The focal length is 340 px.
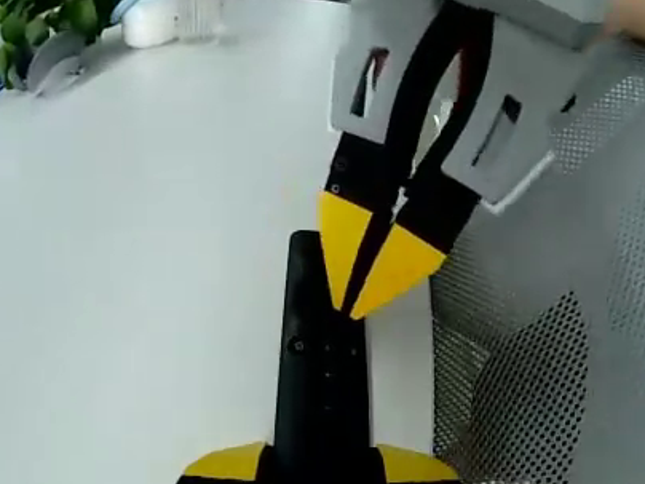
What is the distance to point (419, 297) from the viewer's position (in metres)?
0.18

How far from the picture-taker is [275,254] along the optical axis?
0.594 ft

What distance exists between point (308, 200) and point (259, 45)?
40.1cm

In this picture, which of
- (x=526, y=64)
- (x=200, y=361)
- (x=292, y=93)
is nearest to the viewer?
(x=526, y=64)

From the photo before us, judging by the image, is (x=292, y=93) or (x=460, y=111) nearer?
(x=460, y=111)

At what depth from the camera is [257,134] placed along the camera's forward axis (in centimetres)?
26.6

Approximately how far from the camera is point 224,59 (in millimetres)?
406

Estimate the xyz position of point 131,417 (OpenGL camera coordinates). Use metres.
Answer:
(-0.080, -0.070, -0.110)

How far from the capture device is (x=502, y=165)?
86 millimetres

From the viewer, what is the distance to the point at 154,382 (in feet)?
0.40

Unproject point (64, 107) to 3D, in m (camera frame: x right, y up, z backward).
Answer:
(-0.306, 0.178, -0.297)

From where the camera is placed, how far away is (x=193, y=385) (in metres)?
0.13

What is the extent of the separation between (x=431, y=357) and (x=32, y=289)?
224 millimetres

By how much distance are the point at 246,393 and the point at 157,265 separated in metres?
0.09

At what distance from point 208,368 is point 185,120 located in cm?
22.8

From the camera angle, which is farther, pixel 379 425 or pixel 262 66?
pixel 262 66

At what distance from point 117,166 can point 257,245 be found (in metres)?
0.14

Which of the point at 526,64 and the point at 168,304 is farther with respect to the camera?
the point at 168,304

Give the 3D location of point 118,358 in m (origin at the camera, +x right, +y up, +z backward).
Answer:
(-0.093, -0.049, -0.127)

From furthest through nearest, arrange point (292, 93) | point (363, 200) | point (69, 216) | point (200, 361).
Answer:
1. point (292, 93)
2. point (69, 216)
3. point (200, 361)
4. point (363, 200)

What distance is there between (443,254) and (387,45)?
69 mm

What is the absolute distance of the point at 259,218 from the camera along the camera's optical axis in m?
0.20

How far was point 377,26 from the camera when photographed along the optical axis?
0.09 m
